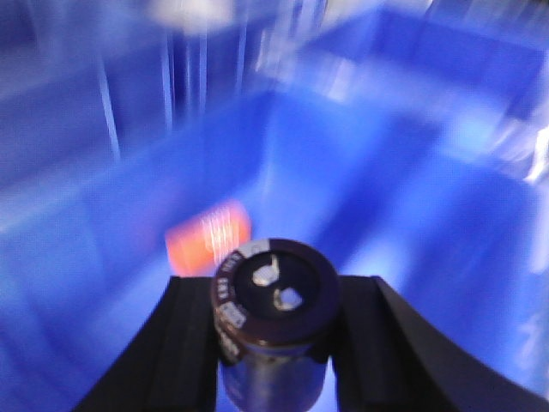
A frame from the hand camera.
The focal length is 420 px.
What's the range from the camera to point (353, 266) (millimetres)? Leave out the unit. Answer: 475
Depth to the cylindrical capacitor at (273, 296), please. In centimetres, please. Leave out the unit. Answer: 9.3
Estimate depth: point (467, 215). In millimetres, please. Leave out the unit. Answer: 453
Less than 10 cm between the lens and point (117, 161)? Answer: No
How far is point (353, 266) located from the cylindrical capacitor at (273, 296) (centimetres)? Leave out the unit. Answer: 39.6
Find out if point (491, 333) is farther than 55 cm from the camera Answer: No
